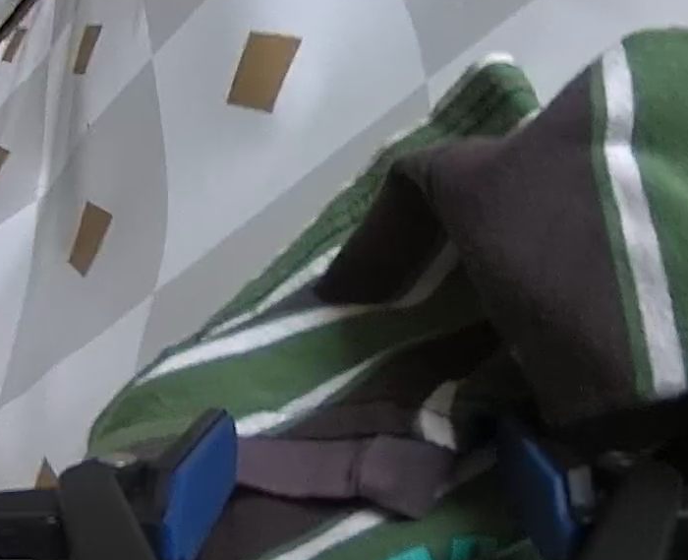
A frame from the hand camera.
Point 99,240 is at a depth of 44.3 centimeters.
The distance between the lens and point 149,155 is 43.0 centimeters.
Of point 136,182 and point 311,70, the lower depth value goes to point 311,70.
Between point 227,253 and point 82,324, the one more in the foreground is point 227,253.
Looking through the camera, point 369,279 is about 16.2 centimeters away.
